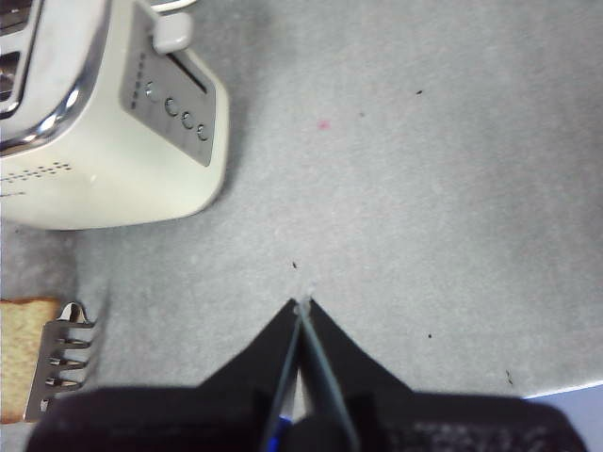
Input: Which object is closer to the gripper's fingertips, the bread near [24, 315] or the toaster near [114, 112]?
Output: toaster
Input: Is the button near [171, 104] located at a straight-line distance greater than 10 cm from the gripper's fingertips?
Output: yes
